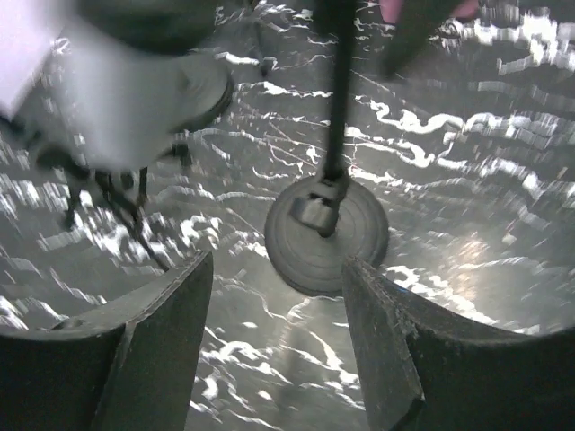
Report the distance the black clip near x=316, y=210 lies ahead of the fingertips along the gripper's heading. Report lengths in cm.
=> About 4.4cm
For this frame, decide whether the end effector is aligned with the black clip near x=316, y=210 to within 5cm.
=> Yes
